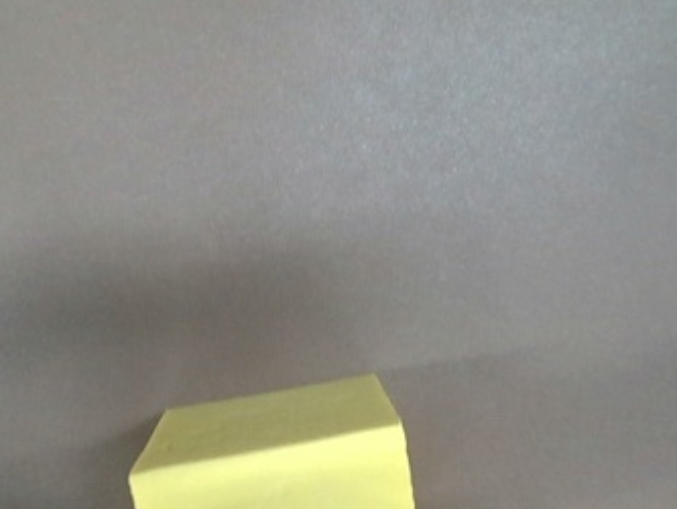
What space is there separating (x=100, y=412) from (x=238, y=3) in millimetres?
121

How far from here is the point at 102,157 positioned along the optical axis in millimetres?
219

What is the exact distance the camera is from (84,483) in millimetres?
225

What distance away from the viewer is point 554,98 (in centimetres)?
22.6

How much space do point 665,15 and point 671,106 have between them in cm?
2.5

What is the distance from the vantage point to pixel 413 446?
23.1cm

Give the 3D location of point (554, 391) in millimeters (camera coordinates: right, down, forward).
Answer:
(64, 41, 232)

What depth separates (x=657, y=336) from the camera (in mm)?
233

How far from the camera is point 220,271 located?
0.22 meters

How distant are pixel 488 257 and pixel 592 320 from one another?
36 millimetres

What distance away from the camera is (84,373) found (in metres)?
0.22

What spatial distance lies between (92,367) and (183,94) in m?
0.08

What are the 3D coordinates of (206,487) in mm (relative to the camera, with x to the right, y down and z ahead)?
(-29, 52, 170)

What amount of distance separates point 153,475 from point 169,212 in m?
0.08

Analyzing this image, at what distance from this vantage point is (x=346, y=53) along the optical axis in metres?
0.22

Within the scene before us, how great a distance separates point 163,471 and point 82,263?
7.6cm

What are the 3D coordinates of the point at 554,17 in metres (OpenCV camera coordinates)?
(0.059, -0.065, 0.225)

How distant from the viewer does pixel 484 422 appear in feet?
0.76
